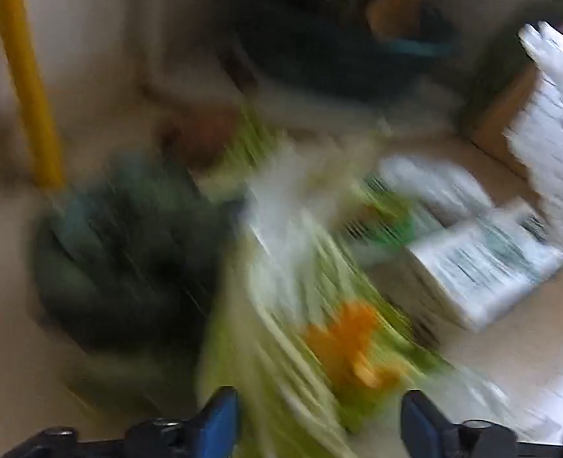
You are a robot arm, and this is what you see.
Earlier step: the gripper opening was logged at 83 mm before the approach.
- Between pixel (x=496, y=382) and pixel (x=136, y=235), what's closest to the camera?
- pixel (x=136, y=235)
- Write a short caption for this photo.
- Leafy greens and packages on a surface
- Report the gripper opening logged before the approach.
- 83 mm
- Depth-wise, which is further back, pixel (x=440, y=258) or pixel (x=30, y=369)?
- pixel (x=440, y=258)
- What is the Euclidean distance between the spot at (x=486, y=264) and pixel (x=103, y=425) (cm)? Roughly is fine.
- 24 cm
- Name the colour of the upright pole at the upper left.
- The pole is yellow.
- Depth to the spot at (x=486, y=264), please. Measure in cm. Roughly is fine.
- 29 cm
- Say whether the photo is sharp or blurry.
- Blurry
